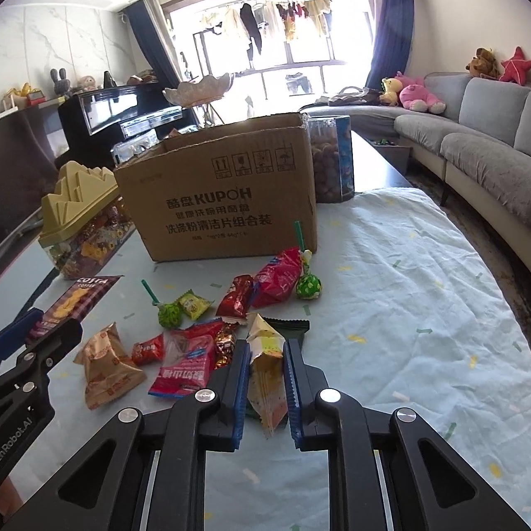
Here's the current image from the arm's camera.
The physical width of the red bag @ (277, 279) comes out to 35 millimeters.
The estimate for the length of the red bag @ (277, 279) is 66 millimeters.
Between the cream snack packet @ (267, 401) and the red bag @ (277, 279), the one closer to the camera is the cream snack packet.
